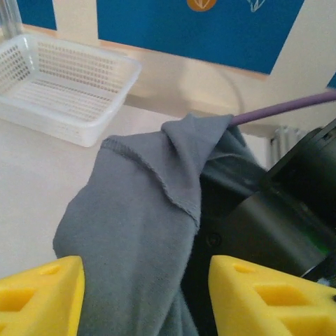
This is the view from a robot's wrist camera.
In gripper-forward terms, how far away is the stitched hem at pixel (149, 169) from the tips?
approximately 4.7 centimeters

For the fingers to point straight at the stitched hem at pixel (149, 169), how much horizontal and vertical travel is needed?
right by 0.1 centimeters, up by 1.6 centimeters

